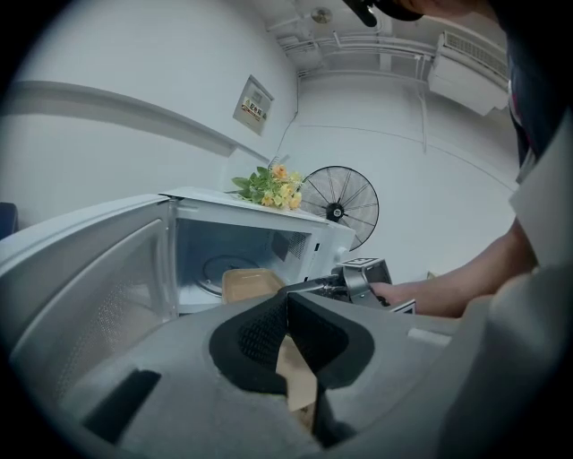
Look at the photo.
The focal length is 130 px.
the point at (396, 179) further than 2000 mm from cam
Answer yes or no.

no

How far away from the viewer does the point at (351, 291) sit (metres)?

approximately 0.156 m

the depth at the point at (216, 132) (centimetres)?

approximately 97.2 cm

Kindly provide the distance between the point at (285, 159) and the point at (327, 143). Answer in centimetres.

approximately 60.3 cm

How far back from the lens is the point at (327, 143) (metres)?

approximately 1.542 m

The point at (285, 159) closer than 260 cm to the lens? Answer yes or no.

yes

